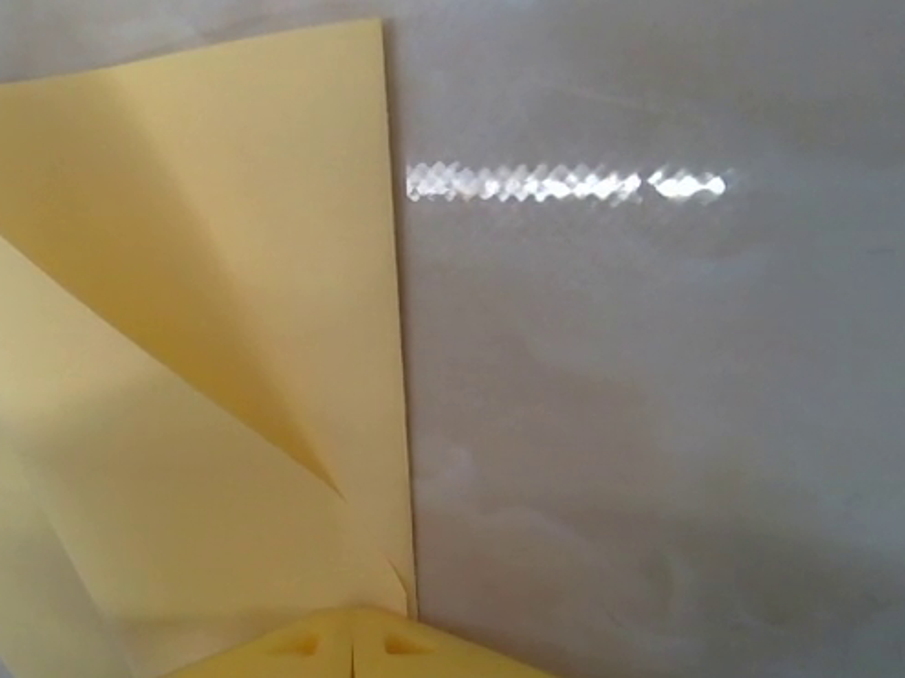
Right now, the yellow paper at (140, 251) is 5.7 cm from the gripper tips.
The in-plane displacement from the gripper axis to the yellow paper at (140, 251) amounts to 2.7 cm left and 4.7 cm up.
